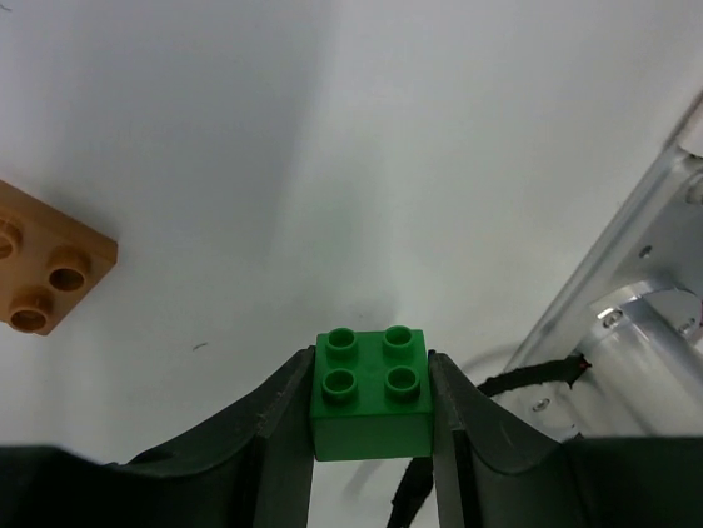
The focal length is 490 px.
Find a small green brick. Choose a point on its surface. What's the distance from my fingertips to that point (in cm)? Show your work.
Where the fingertips would meet: at (375, 362), depth ≈ 14.9 cm
Small green brick: at (372, 412), depth ≈ 12.3 cm
Ahead = object depth - fingertip depth = 12.3 - 14.9 = -2.6 cm
Right of the fingertips ≈ 0.0 cm
Down from the fingertips ≈ 0.9 cm
Straight-line distance = √(ahead² + right² + down²) = √((-2.6)² + 0.0² + 0.9²) = 2.8 cm
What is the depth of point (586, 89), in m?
0.148
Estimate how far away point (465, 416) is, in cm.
9.3
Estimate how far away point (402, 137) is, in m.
0.138
